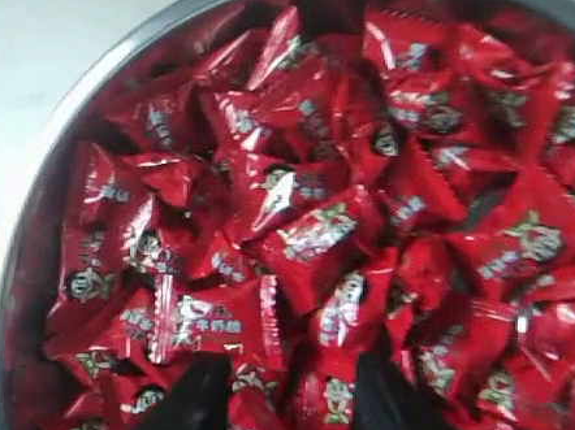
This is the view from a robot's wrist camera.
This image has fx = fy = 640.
From the wrist cam's point of view, where is the red candy at <537, 230> relative to the gripper's aim, horizontally and vertically in metres? Answer in a sentence.
Answer: Slide 0.073 metres to the right and 0.006 metres up.
gripper pushed 0.1 metres where it points... still short of the red candy at <537, 230>?
Answer: Nope
